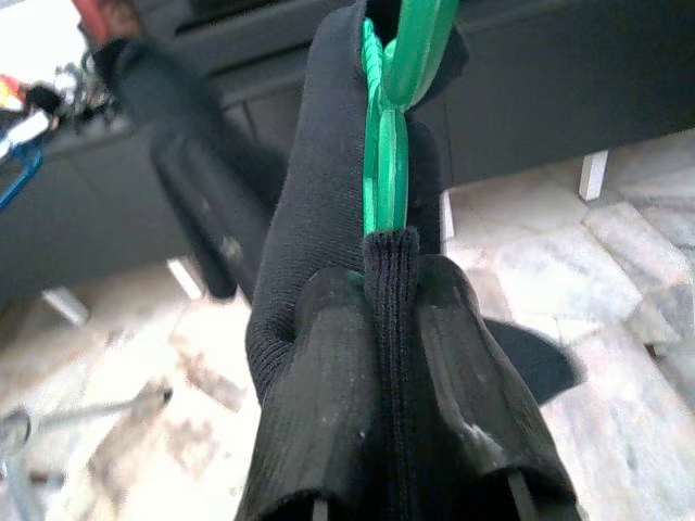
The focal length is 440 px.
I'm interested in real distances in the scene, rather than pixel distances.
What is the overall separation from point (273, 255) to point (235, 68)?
0.928 metres

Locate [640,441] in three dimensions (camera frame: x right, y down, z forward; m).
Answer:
(0.497, 0.314, 0.760)

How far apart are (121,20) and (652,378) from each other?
1.315 metres

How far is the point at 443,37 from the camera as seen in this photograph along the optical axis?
0.225 feet

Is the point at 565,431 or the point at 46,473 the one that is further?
the point at 46,473

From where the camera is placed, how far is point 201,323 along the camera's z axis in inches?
49.01

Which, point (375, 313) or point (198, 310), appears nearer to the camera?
point (375, 313)

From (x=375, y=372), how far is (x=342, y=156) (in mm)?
79

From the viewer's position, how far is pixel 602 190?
1.211 metres

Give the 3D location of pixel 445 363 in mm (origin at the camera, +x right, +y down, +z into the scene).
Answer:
(13, 14, 61)

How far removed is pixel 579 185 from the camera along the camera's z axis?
4.095ft

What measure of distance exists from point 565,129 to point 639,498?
694 millimetres

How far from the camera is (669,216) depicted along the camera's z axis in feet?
3.555

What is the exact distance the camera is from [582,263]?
1053 mm

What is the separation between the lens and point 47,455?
1060 mm

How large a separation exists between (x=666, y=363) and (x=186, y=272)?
114.5 cm

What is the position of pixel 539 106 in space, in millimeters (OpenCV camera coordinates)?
(380, -306, 894)

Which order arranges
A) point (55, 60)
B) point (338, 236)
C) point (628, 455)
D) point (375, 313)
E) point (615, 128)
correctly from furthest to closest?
1. point (55, 60)
2. point (615, 128)
3. point (628, 455)
4. point (338, 236)
5. point (375, 313)

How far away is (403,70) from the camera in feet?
0.247

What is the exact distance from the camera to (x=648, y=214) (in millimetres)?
1107

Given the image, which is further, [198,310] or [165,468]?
[198,310]

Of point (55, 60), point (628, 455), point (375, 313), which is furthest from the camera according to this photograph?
point (55, 60)
